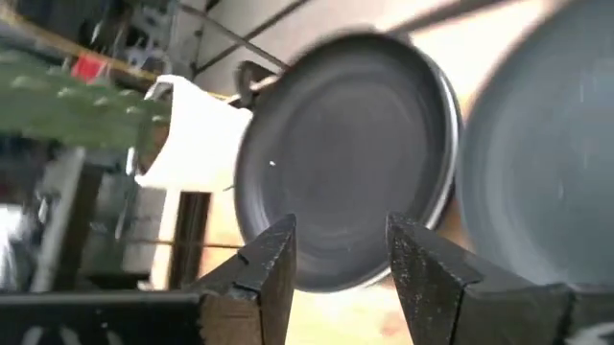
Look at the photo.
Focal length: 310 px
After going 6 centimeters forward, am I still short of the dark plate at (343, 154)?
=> Yes
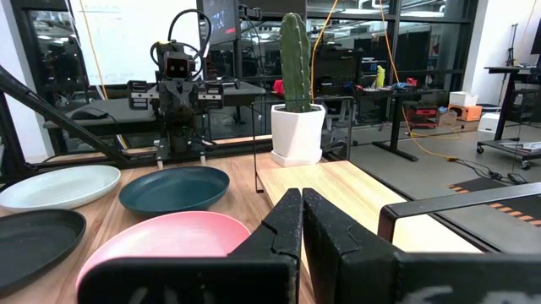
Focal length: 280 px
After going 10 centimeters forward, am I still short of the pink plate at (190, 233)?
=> Yes
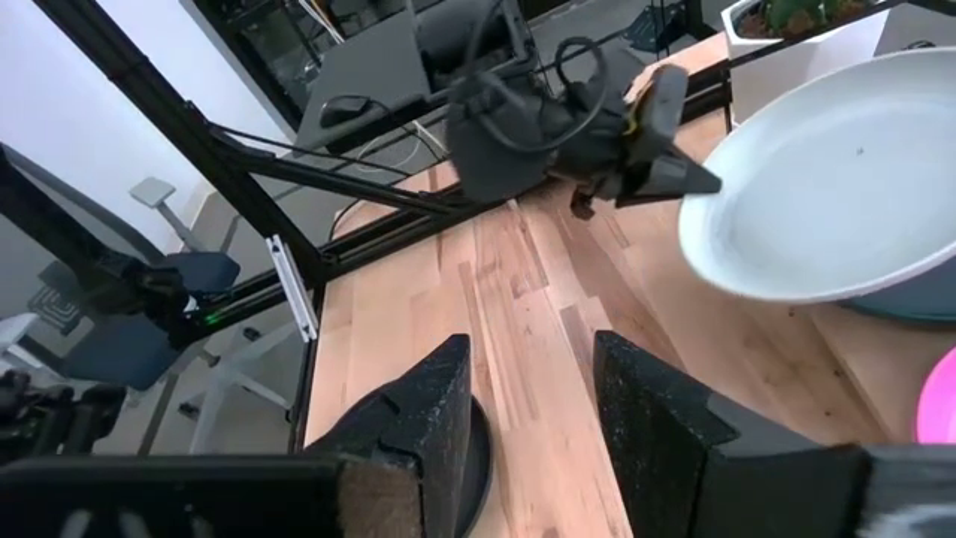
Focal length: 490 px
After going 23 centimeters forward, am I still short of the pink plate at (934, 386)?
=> No
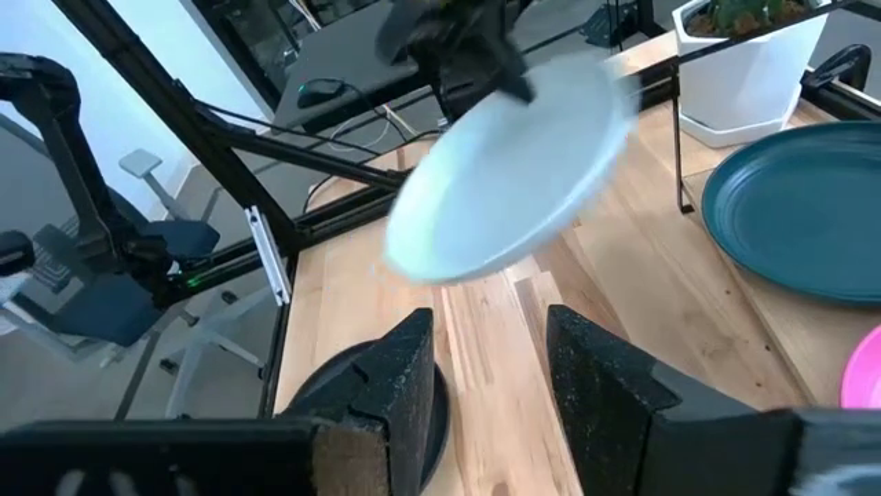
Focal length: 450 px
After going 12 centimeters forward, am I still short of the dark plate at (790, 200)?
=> Yes
